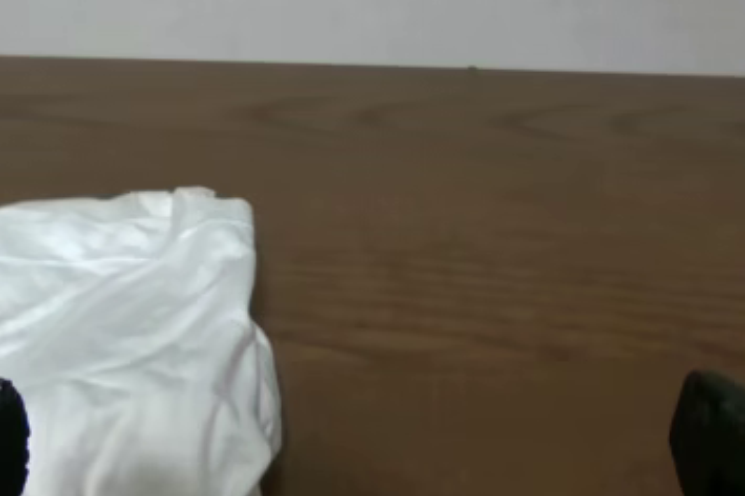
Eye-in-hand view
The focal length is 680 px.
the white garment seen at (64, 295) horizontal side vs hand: Left.
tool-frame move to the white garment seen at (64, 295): 4.4 inches to the left, then 3.9 inches down, then 6.2 inches forward.
